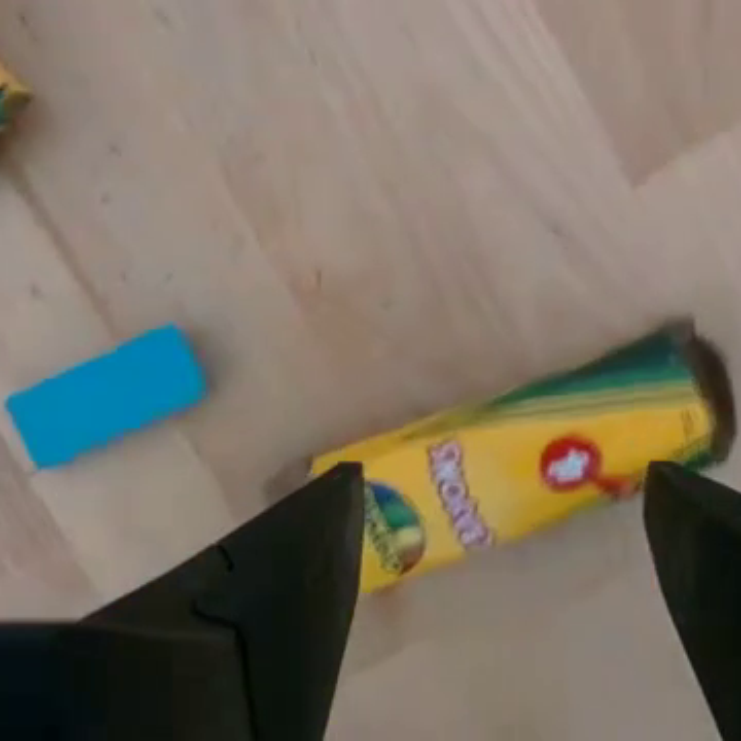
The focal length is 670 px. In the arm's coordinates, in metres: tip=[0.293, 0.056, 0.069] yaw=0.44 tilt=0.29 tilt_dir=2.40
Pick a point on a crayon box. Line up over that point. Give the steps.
Crayon box: at (530, 478)
Going straight down, the gripper lands at: (509, 432)
Offset right in the image ≈ 0.006 m
Offset up in the image ≈ -0.011 m
Image right, in the arm's axes = (cos(yaw), sin(yaw)) = (cos(0.44), sin(0.44)) = (0.905, 0.426)
Image up, in the arm's axes = (-sin(yaw), cos(yaw)) = (-0.426, 0.905)
Move = offset right × image right + offset up × image up = 0.006 × (0.905, 0.426) + (-0.011) × (-0.426, 0.905) = (0.010, -0.007) m
Target = tip + move = (0.293, 0.056) + (0.010, -0.007) = (0.303, 0.049) m
Length of the move = √(0.010² + (-0.007)²) = 0.012 m
Lined up already (within 0.02 m)? 0.012 < 0.02, so yes
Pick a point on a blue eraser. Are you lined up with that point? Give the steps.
Blue eraser: at (108, 396)
Going straight down, the gripper lands at: (509, 432)
Offset right in the image ≈ -0.104 m
Offset up in the image ≈ 0.006 m
Image right, in the arm's axes = (cos(yaw), sin(yaw)) = (cos(0.44), sin(0.44)) = (0.905, 0.426)
Image up, in the arm's axes = (-sin(yaw), cos(yaw)) = (-0.426, 0.905)
Move = offset right × image right + offset up × image up = -0.104 × (0.905, 0.426) + 0.006 × (-0.426, 0.905) = (-0.097, -0.039) m
Target = tip + move = (0.293, 0.056) + (-0.097, -0.039) = (0.196, 0.017) m
Length of the move = √((-0.097)² + (-0.039)²) = 0.105 m
Lined up (within 0.02 m)? 0.105 ≥ 0.02, so no
